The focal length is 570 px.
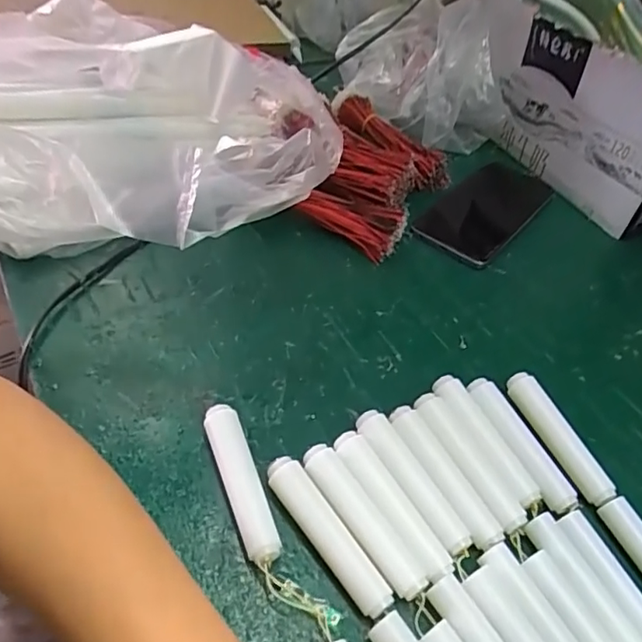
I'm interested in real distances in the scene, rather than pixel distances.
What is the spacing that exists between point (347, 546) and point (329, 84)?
445 mm

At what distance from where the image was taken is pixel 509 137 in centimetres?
56.6

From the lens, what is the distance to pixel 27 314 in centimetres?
43.4

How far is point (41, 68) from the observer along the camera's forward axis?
466 millimetres

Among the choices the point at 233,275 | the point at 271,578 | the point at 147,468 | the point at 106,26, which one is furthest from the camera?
the point at 106,26

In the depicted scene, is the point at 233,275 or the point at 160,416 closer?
the point at 160,416

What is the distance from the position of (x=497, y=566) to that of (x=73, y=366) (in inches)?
10.77

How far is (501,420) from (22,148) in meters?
0.341

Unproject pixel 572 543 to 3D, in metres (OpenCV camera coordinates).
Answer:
(0.131, 0.116, 0.295)

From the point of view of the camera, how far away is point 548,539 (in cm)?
29.3

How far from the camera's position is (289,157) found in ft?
1.159

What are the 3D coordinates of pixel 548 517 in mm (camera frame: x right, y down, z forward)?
(121, 105, 301)

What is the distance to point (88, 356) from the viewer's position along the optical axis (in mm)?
367

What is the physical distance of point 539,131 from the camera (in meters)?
0.532

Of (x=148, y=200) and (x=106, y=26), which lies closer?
(x=148, y=200)

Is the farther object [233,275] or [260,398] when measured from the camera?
[233,275]

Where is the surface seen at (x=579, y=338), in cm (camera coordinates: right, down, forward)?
(18.9, 1.3, 41.4)

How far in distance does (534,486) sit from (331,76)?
41.7cm

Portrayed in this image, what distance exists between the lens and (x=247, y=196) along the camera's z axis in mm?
350

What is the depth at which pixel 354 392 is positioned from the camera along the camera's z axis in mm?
366

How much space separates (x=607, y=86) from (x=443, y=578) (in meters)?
0.400

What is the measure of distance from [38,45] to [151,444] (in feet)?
1.044

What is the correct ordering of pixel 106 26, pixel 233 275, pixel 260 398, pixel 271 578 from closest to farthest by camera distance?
pixel 271 578 < pixel 260 398 < pixel 233 275 < pixel 106 26
